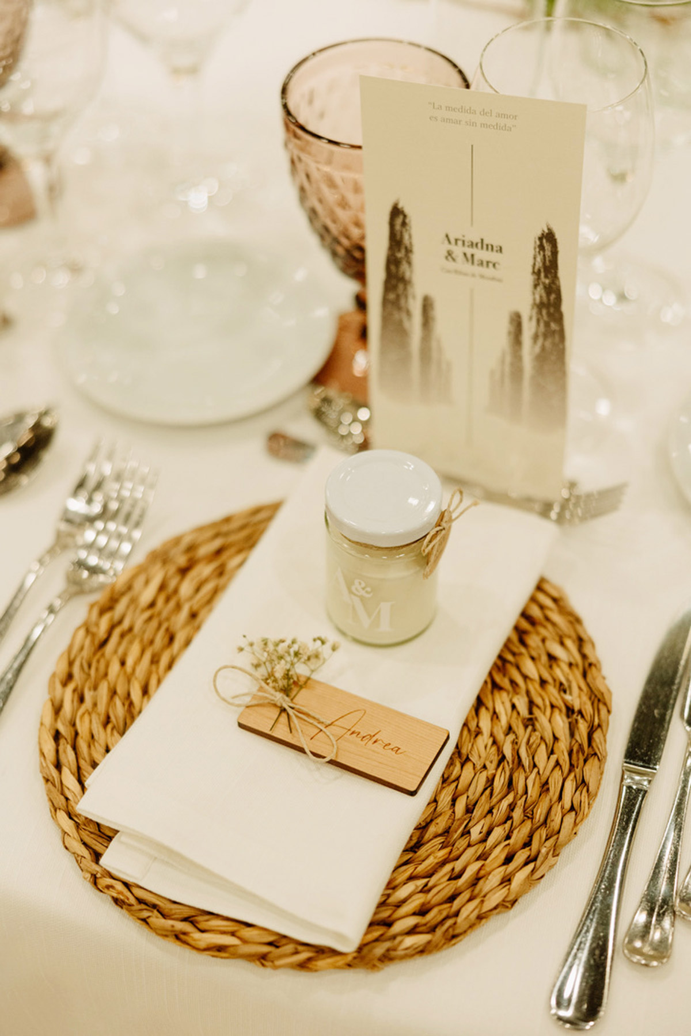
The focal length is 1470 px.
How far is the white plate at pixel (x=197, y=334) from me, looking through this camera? 42.8 inches.
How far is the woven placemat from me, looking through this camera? 31.1 inches.
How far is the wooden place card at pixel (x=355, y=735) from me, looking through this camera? 31.4 inches.
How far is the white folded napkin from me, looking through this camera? 30.8 inches.
